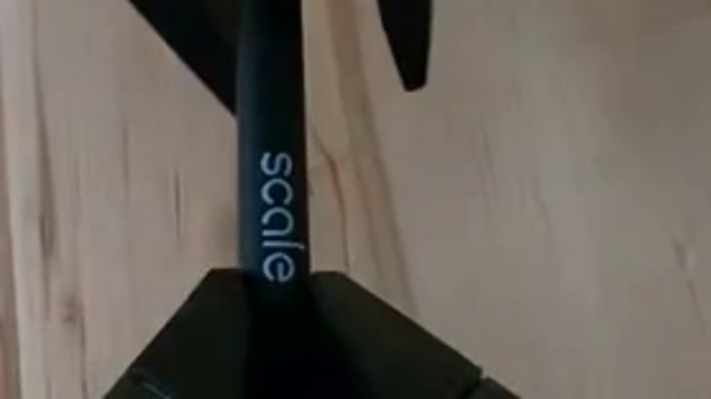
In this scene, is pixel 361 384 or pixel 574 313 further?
pixel 574 313

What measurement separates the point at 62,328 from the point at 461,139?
0.10 metres

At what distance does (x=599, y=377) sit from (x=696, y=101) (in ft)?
0.19

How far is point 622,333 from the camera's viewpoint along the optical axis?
0.17 m

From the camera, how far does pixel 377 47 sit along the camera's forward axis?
19.1cm

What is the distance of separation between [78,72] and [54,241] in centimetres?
4.4

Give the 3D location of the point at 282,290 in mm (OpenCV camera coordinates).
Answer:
(-9, 11, 97)

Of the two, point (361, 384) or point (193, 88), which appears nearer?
point (361, 384)

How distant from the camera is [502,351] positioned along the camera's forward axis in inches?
6.90

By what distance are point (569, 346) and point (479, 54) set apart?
0.209 ft

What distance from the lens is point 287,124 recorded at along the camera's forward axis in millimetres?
103

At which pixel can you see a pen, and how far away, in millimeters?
[272,111], 103 millimeters

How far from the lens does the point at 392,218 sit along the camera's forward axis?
18.4 centimetres

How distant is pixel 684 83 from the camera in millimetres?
177

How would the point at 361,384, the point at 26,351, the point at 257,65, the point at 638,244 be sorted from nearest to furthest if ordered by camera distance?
the point at 361,384 < the point at 257,65 < the point at 638,244 < the point at 26,351

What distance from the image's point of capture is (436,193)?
0.18 meters

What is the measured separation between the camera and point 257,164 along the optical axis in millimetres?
102

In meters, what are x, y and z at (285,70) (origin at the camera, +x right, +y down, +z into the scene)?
(-0.009, -0.016, 0.104)
